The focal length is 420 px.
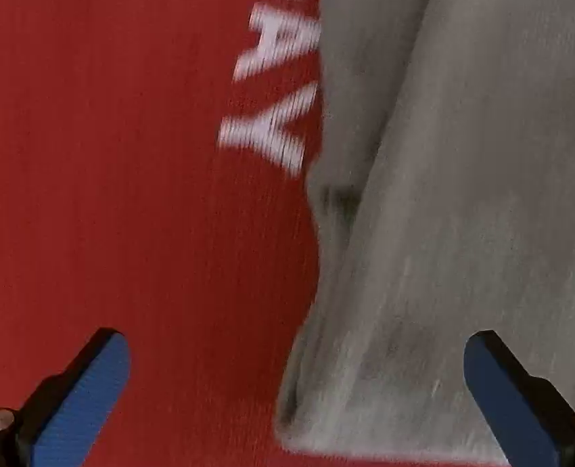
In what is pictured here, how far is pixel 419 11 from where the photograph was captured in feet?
0.459

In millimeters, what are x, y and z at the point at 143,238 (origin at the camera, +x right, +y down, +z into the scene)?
(-54, 2, 152)

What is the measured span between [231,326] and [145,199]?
5.7 centimetres

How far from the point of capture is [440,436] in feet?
0.446

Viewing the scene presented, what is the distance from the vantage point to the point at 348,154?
5.70 inches

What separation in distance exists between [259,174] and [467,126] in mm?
78

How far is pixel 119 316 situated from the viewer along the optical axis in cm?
15.2

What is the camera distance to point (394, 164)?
0.128 meters

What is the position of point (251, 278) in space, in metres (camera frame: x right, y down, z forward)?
(-0.013, 0.017, 0.154)

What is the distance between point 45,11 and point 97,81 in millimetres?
49

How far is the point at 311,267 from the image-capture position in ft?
0.509

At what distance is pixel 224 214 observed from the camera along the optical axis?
153 millimetres

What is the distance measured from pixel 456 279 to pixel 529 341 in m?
0.044

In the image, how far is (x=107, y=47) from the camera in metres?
0.147

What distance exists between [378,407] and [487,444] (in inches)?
2.04

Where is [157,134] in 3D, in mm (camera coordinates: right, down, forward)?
(-50, -37, 150)

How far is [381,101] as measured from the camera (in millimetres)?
143

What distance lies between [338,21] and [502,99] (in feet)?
0.230
